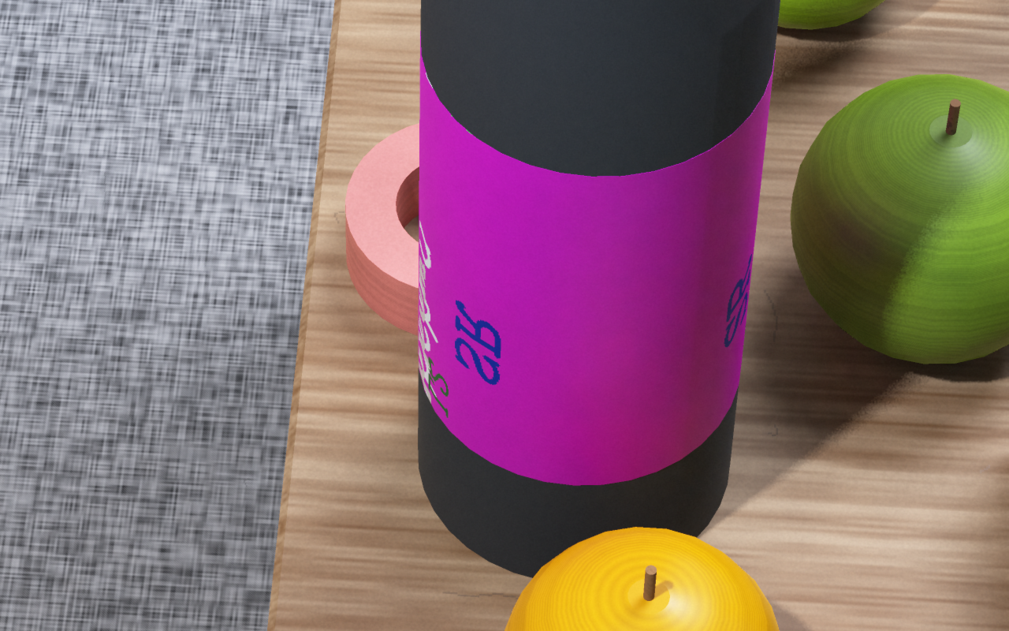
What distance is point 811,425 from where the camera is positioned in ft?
3.293

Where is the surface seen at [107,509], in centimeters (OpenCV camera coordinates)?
(-17.3, 8.5, 178.8)

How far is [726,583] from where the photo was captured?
908 millimetres

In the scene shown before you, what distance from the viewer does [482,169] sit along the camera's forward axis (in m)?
0.867

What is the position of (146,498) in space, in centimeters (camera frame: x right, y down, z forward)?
(-15.6, 8.0, 179.2)

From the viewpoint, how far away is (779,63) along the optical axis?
1.076 meters

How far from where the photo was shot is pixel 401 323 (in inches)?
40.06

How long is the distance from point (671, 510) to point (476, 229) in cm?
11.0

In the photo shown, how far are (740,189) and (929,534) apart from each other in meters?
0.138

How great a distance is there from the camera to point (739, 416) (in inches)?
39.56

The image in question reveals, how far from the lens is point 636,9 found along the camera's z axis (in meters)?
0.822

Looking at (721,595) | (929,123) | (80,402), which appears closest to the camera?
(721,595)

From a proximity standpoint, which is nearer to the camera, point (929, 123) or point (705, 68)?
point (705, 68)

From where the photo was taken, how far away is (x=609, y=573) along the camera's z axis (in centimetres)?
90.5

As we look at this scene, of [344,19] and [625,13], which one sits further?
[344,19]

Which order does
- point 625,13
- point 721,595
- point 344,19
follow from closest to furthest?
point 625,13
point 721,595
point 344,19

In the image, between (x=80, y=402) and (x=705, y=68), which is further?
(x=80, y=402)

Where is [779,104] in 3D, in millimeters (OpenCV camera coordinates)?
(71, -55, 1068)

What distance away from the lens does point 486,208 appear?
2.874 feet

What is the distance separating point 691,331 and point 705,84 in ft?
0.276

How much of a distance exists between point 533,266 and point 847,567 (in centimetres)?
14.1

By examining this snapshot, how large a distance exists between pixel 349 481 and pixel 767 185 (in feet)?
0.463

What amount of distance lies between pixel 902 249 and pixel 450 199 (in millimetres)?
135
